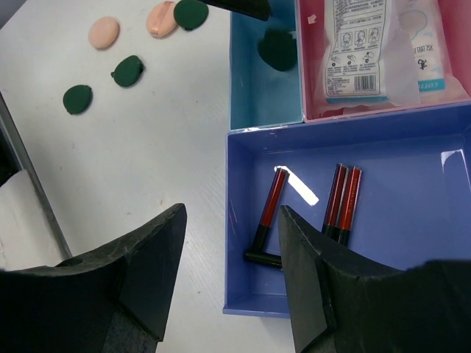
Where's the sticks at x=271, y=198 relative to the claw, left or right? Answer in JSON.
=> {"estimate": "right"}
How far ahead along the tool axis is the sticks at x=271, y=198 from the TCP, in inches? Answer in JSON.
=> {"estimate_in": 4.0}
